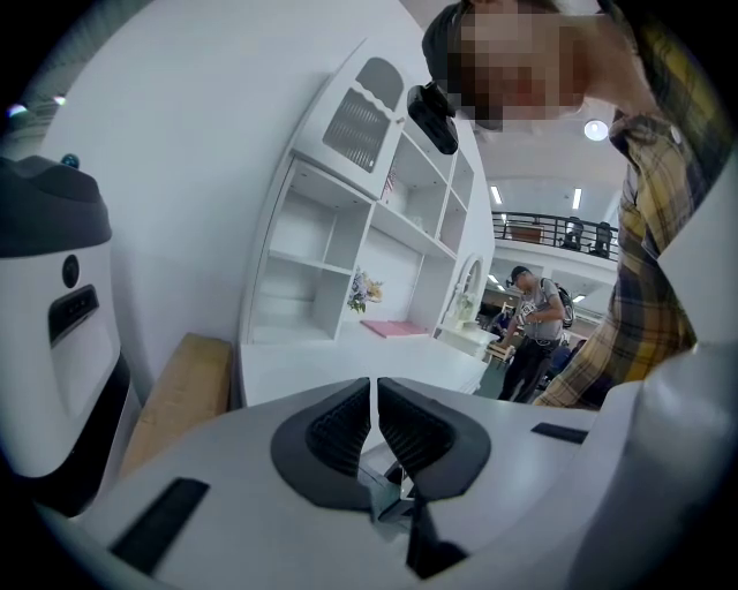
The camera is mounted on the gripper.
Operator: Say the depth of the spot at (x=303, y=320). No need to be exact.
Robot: 64 cm.
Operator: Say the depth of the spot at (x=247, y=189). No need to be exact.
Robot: 44 cm.
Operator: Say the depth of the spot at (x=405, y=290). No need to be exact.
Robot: 109 cm.
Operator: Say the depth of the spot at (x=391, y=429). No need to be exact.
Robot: 8 cm.
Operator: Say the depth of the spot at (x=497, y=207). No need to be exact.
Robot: 452 cm.
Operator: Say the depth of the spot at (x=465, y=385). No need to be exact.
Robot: 52 cm.
